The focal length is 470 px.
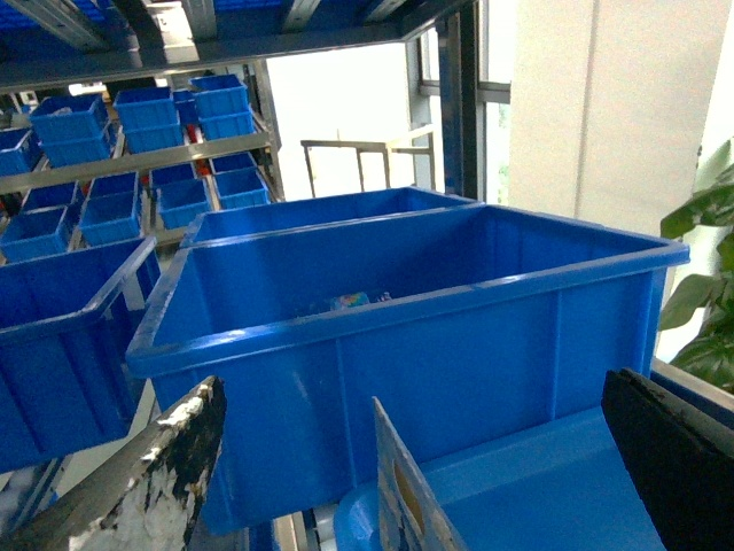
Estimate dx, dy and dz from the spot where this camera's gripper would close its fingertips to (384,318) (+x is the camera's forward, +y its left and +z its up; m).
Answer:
(0.232, 0.004, -0.001)

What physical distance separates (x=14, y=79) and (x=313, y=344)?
68.5 centimetres

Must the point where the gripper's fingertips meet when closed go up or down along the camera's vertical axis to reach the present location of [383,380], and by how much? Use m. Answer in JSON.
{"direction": "down", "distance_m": 0.051}

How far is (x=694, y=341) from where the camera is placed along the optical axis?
3.578ft

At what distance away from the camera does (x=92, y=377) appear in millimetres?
522

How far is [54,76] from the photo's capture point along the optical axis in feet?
2.251

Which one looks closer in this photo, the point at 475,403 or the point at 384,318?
the point at 384,318

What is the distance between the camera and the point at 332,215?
0.950 m

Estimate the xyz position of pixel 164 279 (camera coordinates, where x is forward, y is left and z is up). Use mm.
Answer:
(481, 223, 6)

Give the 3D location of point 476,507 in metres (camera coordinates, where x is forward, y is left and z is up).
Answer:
(0.374, -0.080, -0.181)

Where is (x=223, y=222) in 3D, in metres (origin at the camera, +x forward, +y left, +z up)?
(0.905, 0.304, 0.124)

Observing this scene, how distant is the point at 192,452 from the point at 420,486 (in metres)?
0.149

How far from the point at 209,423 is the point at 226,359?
0.741 ft

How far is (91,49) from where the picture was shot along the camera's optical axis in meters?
0.701

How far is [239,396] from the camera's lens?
322 millimetres

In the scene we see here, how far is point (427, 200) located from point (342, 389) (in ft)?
2.076

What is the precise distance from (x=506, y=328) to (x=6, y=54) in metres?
0.795

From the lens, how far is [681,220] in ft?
3.054

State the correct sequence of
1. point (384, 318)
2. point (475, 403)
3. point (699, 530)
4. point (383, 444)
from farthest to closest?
point (475, 403)
point (384, 318)
point (383, 444)
point (699, 530)

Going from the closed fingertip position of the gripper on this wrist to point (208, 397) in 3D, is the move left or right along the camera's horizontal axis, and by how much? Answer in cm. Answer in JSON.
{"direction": "left", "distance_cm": 4.1}

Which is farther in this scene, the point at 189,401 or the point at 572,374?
the point at 572,374

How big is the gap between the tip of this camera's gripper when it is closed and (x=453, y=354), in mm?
276

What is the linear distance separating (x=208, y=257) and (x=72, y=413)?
0.241 m

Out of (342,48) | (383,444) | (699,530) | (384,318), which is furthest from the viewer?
(342,48)

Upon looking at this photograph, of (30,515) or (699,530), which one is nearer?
(699,530)

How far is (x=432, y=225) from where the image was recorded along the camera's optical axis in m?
0.712

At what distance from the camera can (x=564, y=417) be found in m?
0.430
